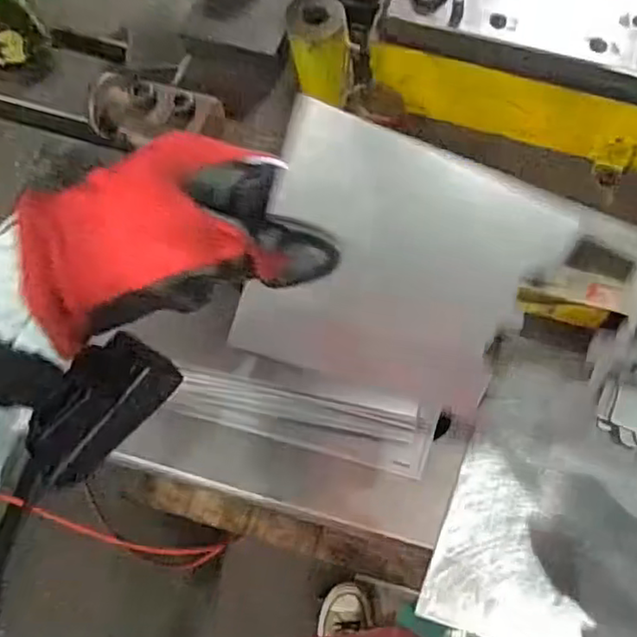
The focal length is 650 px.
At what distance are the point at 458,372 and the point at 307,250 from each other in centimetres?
30.4

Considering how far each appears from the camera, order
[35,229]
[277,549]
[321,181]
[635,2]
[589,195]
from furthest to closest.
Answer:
[277,549] → [589,195] → [635,2] → [321,181] → [35,229]

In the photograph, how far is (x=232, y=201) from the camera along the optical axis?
11.05 inches

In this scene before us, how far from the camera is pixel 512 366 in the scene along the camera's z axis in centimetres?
54.3

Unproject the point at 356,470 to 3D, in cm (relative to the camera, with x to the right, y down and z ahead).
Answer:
(3.6, 13.3, 55.1)

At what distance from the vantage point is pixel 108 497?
5.041 feet

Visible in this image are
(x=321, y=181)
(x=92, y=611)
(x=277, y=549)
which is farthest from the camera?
(x=92, y=611)

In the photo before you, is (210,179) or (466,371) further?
(466,371)

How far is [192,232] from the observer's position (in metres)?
0.262

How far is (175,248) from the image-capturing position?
0.262 m

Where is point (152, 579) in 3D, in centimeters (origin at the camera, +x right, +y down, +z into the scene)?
(-37.3, 61.9, 156.4)

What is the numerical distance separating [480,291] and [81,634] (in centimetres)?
147.9

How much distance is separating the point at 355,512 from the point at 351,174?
0.346 meters

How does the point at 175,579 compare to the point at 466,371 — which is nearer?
the point at 466,371

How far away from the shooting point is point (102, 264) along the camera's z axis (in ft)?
0.855

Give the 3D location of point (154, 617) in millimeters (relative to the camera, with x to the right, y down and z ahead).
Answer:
(-369, 706, 1553)

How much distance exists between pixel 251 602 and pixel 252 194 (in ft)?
3.872

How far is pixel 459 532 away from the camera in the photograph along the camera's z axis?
1.701ft

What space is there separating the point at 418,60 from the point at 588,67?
0.396ft

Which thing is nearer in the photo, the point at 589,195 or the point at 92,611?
the point at 589,195

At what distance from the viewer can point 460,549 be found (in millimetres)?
513

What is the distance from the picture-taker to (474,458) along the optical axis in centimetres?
53.9

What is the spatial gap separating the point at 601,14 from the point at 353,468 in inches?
15.52
